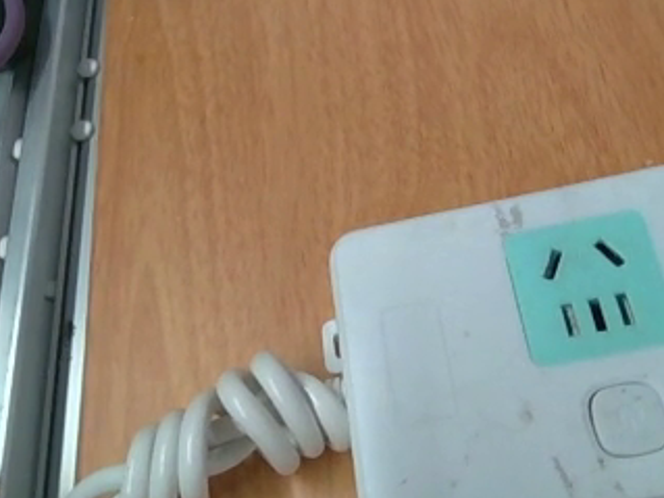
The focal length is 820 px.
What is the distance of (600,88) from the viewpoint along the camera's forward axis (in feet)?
0.815

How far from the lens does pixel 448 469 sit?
0.182 m

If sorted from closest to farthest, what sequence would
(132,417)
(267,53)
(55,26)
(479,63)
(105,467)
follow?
(105,467) → (132,417) → (479,63) → (267,53) → (55,26)

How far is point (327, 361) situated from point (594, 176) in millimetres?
93

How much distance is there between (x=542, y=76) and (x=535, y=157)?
0.030 m

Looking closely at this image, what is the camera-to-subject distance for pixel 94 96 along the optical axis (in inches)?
11.79

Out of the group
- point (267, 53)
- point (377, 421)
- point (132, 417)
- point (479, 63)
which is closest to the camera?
point (377, 421)

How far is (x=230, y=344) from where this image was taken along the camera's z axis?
24.1 centimetres

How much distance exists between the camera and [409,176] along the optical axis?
0.251 m

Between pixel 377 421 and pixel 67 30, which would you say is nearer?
pixel 377 421

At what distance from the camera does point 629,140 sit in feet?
0.783

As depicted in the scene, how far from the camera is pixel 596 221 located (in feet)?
0.649

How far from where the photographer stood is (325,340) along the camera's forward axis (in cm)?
22.8

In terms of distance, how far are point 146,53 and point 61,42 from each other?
3.6cm

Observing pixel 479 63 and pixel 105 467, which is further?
pixel 479 63

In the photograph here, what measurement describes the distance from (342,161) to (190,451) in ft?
0.340

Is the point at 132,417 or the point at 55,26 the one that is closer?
the point at 132,417

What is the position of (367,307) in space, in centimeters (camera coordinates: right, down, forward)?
(0.9, 1.4, 20.2)

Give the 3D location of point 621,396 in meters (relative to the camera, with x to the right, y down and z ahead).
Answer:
(0.063, 0.032, 0.180)

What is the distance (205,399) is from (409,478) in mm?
54

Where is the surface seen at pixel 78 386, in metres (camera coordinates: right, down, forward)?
(-0.077, 0.041, 0.253)

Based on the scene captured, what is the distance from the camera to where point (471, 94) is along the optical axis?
0.258 m

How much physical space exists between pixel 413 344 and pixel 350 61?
11.8cm
